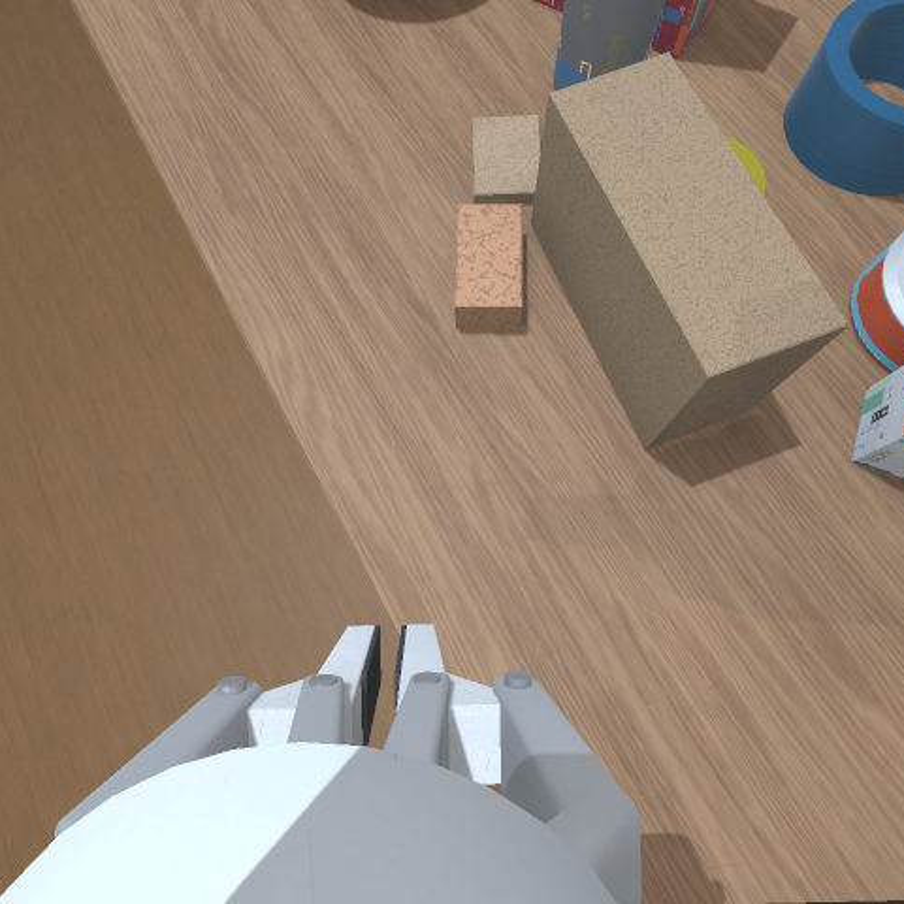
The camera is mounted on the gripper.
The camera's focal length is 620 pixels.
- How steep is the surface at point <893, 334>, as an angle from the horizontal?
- around 90°
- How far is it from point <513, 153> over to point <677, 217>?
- around 6.0 inches
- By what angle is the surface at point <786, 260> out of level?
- around 0°
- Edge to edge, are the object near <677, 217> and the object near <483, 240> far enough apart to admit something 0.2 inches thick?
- yes
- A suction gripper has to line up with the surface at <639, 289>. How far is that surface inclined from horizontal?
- around 90°
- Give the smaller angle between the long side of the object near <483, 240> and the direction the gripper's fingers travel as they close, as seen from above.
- around 87°
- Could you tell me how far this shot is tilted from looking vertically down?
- around 17°
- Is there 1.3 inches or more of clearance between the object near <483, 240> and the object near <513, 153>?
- no
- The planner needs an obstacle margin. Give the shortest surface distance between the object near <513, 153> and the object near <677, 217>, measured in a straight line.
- around 0.5 inches
